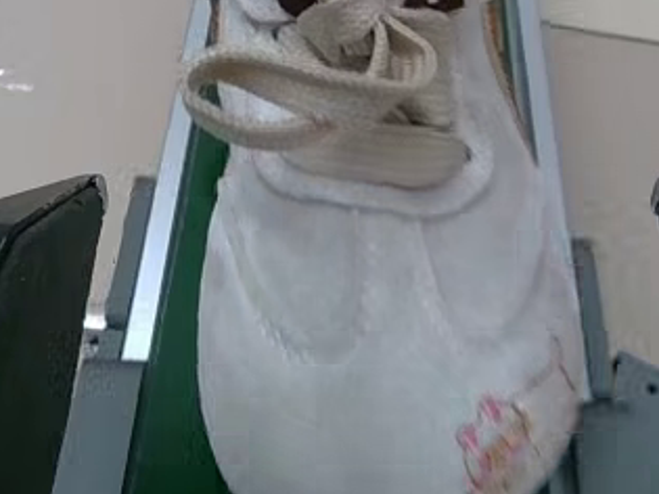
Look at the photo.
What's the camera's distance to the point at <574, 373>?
approximately 147 millimetres
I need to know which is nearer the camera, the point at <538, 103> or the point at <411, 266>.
the point at <411, 266>
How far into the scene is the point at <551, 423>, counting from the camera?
approximately 136 millimetres
